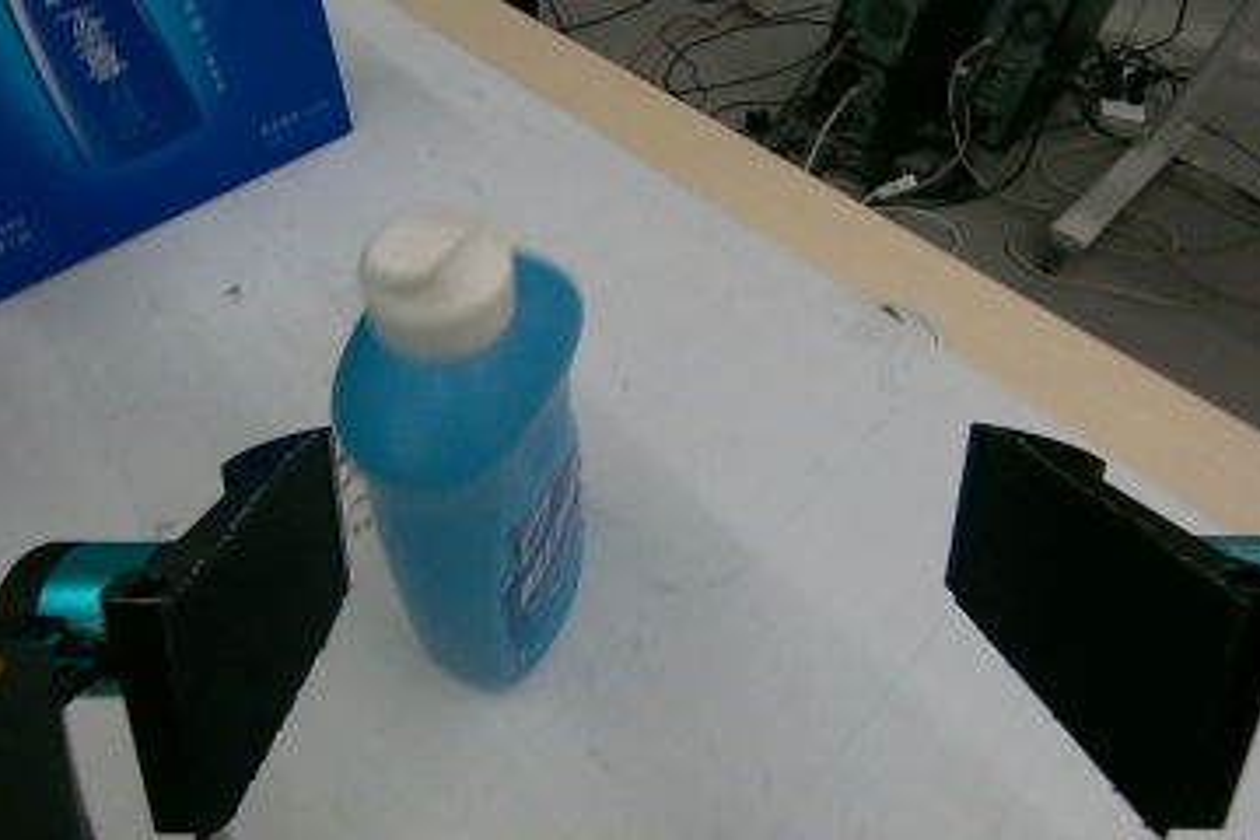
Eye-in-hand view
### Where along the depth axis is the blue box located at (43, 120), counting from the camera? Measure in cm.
around 37.5 cm

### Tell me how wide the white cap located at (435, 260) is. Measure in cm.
around 3.4 cm

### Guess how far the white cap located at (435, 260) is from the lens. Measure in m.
around 0.172 m

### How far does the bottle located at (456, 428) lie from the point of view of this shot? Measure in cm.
around 18.2 cm

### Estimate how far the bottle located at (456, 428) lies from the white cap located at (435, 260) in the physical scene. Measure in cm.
around 4.0 cm

